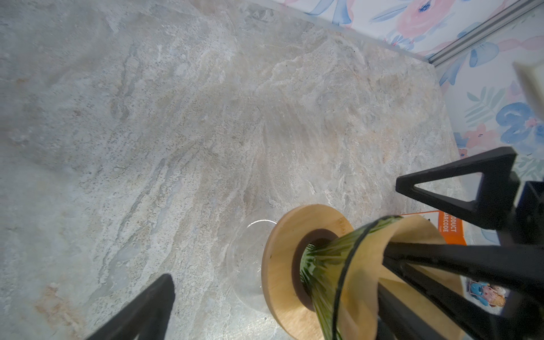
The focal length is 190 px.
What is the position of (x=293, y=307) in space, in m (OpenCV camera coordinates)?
(0.019, 0.093, 0.142)

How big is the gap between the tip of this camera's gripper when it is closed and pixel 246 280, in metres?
0.18

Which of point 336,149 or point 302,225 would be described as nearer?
point 302,225

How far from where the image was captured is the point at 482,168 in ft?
0.51

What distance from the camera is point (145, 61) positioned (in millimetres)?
247

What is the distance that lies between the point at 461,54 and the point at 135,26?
89.9 cm

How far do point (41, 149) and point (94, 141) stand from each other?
42 millimetres

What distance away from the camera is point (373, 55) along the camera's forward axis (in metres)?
0.48

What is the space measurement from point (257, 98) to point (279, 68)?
3.14 inches

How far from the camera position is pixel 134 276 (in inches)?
7.93

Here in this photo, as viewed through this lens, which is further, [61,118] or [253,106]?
[253,106]

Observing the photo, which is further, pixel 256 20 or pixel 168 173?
pixel 256 20

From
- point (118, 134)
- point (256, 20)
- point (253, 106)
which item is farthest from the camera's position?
point (256, 20)

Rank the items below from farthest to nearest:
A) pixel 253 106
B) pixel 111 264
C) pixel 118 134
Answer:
1. pixel 253 106
2. pixel 118 134
3. pixel 111 264

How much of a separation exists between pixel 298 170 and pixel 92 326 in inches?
11.58

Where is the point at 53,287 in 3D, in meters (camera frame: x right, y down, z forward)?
(-0.198, 0.098, 0.175)

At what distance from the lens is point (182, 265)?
0.729ft

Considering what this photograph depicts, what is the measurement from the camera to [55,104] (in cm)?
20.1

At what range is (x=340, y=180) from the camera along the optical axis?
1.166 ft

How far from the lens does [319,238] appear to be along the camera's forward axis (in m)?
0.16

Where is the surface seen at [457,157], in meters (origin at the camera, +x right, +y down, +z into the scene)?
(0.577, -0.047, 0.580)

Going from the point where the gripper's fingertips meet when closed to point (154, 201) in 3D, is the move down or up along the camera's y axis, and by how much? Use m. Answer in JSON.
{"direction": "up", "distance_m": 0.021}

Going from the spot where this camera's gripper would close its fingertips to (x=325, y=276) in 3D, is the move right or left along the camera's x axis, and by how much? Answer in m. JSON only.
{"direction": "right", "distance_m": 0.035}

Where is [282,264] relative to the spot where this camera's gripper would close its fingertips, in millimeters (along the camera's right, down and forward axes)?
(12, 13, 50)

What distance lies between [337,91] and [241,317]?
0.41m

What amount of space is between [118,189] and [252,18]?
32.9 centimetres

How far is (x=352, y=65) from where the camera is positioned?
1.433 ft
